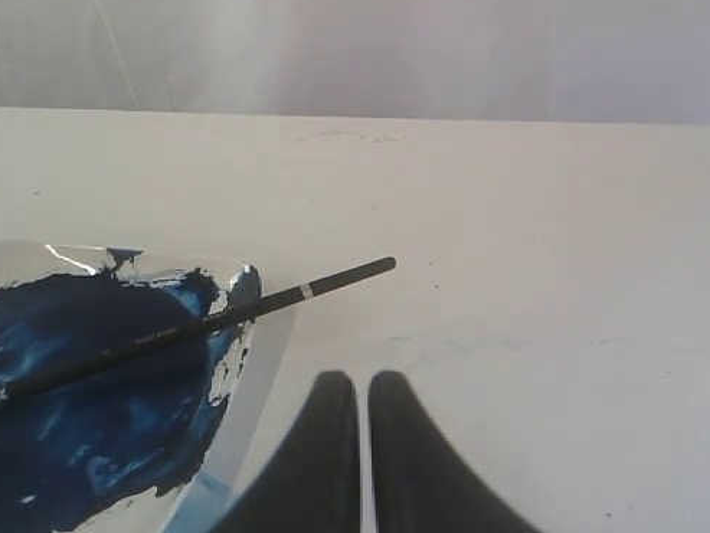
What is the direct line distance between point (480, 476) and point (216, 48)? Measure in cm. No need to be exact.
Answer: 51 centimeters.
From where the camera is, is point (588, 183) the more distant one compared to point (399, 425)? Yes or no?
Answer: Yes.
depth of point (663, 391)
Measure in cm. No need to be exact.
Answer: 41 centimeters.
